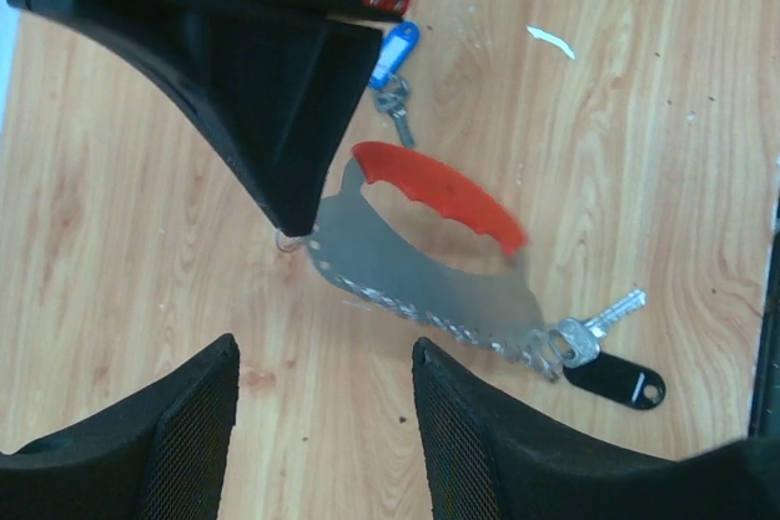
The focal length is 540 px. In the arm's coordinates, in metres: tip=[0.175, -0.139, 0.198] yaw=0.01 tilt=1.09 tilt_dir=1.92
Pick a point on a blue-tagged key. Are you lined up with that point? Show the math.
Blue-tagged key: at (404, 35)
Going straight down, the gripper lands at: (502, 342)
Gap right in the picture ≈ -0.057 m
Gap up in the picture ≈ 0.200 m
Picture right, in the arm's axes = (cos(yaw), sin(yaw)) = (cos(0.01), sin(0.01)) = (1.000, 0.010)
Picture up, in the arm's axes = (-sin(yaw), cos(yaw)) = (-0.010, 1.000)
Move = gap right · picture right + gap up · picture up = -0.057 · (1.000, 0.010) + 0.200 · (-0.010, 1.000) = (-0.059, 0.199) m
New position = tip + move = (0.175, -0.139) + (-0.059, 0.199) = (0.116, 0.060) m
Distance to move = √((-0.059)² + 0.199²) = 0.208 m
Lined up (within 0.02 m)? 0.208 ≥ 0.02, so no
